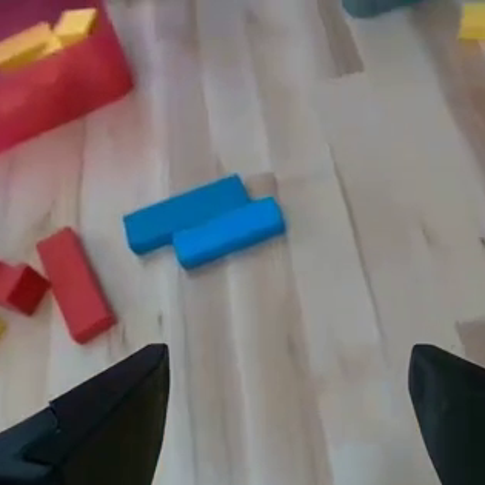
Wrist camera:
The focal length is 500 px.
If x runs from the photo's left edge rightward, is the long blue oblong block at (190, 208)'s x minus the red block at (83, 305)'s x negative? No.
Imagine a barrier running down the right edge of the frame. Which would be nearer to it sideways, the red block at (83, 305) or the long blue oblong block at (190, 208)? The long blue oblong block.
